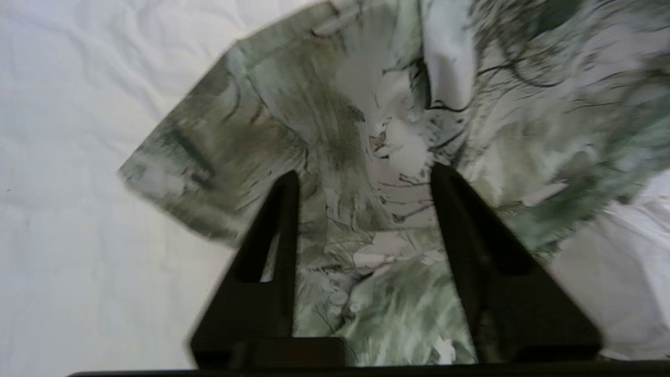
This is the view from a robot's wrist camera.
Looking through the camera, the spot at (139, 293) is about 33.7cm away.
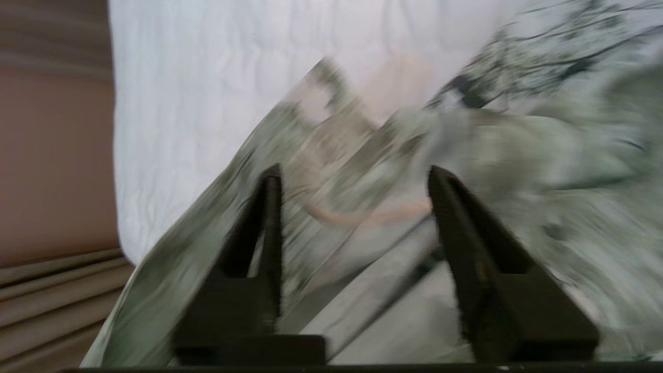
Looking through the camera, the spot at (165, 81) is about 58.7cm away.
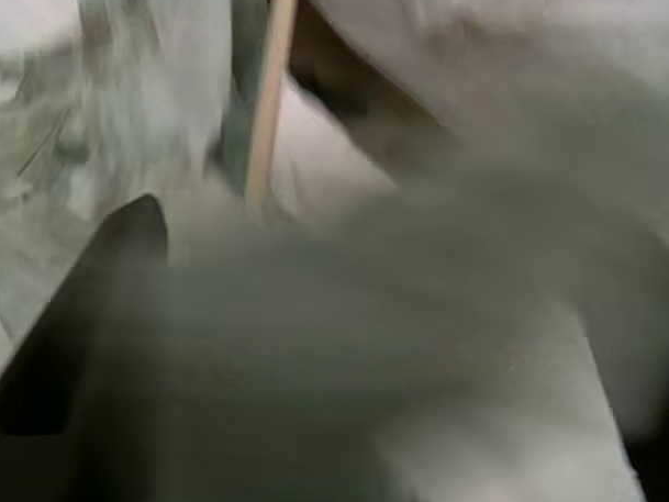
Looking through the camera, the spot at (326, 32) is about 118.2cm away.
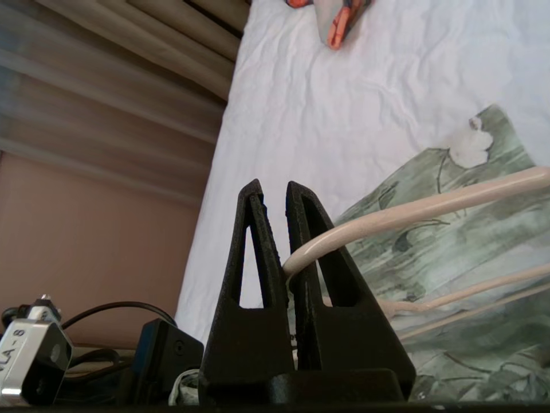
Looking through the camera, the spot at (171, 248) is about 151.6cm away.
